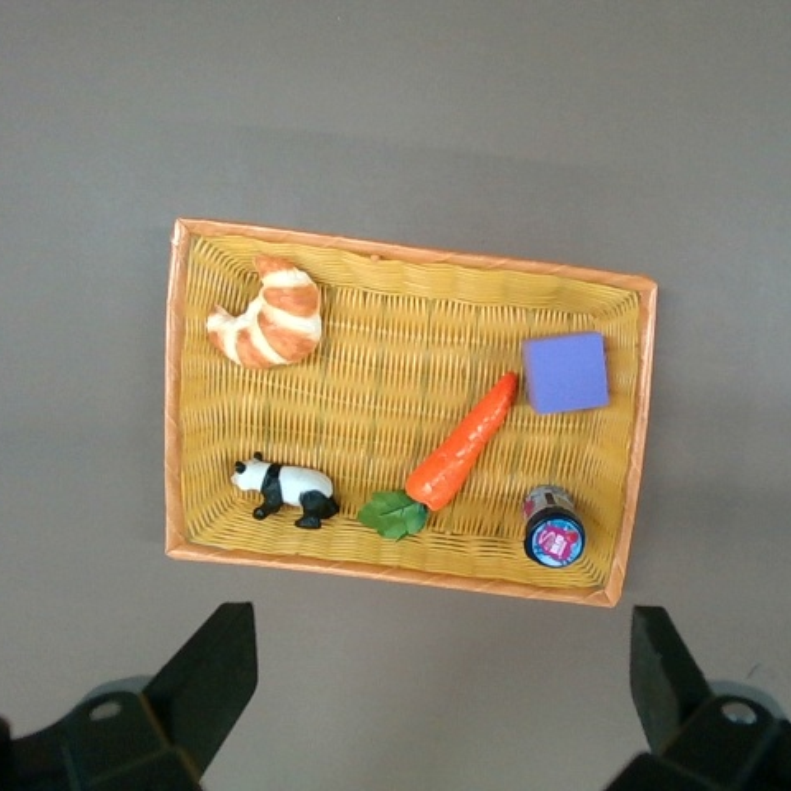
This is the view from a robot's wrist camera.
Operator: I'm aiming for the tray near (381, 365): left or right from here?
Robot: The answer is left.
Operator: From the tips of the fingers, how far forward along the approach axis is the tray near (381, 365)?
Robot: I'd say 42.5 centimetres.
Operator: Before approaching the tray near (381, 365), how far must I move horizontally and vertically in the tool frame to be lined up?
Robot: Shift 8.3 centimetres left and 5.9 centimetres up.
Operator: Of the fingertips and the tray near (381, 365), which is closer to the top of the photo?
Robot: The tray near (381, 365) is closer to the top edge than the fingertips.
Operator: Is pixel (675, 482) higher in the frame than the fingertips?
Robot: Yes.
